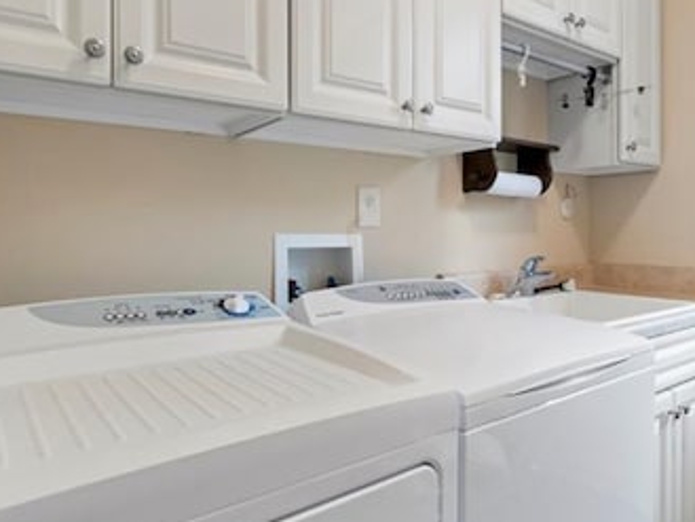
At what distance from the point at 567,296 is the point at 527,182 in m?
0.52

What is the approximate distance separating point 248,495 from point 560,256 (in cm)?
216

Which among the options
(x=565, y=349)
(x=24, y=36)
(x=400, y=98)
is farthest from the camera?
(x=400, y=98)

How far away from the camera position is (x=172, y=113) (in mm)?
1262

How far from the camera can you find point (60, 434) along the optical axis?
2.27 feet

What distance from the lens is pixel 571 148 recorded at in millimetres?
2244

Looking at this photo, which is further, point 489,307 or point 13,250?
point 489,307

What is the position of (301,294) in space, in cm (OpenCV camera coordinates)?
(-14, 9, 158)

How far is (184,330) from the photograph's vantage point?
1115 millimetres

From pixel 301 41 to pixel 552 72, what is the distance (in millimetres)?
1504

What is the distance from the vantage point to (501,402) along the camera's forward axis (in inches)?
34.5

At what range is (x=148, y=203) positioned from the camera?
137cm

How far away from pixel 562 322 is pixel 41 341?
3.93ft

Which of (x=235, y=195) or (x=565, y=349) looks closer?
(x=565, y=349)

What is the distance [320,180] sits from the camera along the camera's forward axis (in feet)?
5.46

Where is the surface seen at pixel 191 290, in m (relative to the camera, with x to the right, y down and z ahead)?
(-0.43, 0.07, 1.45)

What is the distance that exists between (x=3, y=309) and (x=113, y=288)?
281 mm

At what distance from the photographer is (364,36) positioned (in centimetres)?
130

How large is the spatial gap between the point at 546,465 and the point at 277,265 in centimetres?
92

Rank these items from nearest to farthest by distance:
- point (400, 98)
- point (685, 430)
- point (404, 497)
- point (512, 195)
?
point (404, 497) → point (400, 98) → point (685, 430) → point (512, 195)

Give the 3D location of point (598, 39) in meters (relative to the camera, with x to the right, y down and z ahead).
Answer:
(1.00, -0.88, 1.95)

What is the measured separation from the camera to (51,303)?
3.71ft
